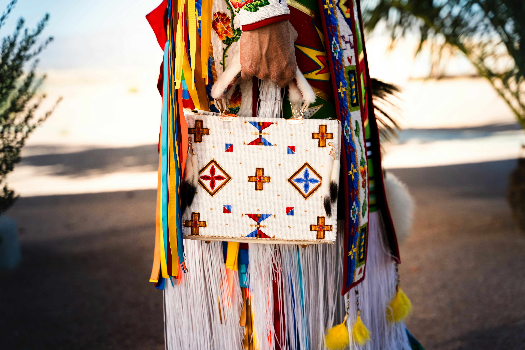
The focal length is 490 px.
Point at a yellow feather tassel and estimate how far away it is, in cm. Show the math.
Location: (400, 306)
Edge pixels: (398, 321), (400, 288)
Span in pixels = √((400 − 398)² + (321 − 288)²) = 33 px
Real span ≈ 6.7 cm
Distance from the camera = focal length × real span / span in pixels = 490 × 6.7 / 33 = 99.5 cm
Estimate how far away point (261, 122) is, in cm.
76.1
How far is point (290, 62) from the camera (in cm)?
73.0
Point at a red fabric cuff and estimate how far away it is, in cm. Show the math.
Location: (265, 22)
Edge pixels: (242, 29), (289, 15)
Span in pixels = √((289 − 242)² + (29 − 15)²) = 49 px
Real span ≈ 7.0 cm
Distance from the camera = focal length × real span / span in pixels = 490 × 7.0 / 49 = 70.0 cm
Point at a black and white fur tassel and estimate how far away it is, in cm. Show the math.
Location: (189, 180)
Edge pixels: (182, 214), (190, 138)
Span in pixels = √((190 − 182)² + (214 − 138)²) = 76 px
Real span ≈ 12.0 cm
Distance from the camera = focal length × real span / span in pixels = 490 × 12.0 / 76 = 77.4 cm
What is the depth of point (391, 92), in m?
1.133
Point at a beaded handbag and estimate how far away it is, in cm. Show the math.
Location: (261, 172)
Edge pixels: (187, 161), (337, 185)
Span in pixels = √((337 − 187)² + (185 − 161)²) = 152 px
Real span ≈ 23.7 cm
Distance from the camera = focal length × real span / span in pixels = 490 × 23.7 / 152 = 76.4 cm
